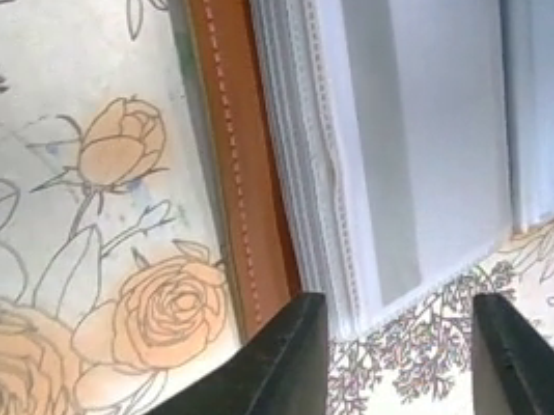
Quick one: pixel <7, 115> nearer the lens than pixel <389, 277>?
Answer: yes
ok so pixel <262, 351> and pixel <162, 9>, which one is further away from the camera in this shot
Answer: pixel <162, 9>
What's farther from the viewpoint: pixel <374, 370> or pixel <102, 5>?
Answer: pixel <374, 370>
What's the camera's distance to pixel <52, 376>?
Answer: 7.4 in
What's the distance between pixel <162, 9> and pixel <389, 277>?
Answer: 3.1 in
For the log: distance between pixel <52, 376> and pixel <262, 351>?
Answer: 3.5 in
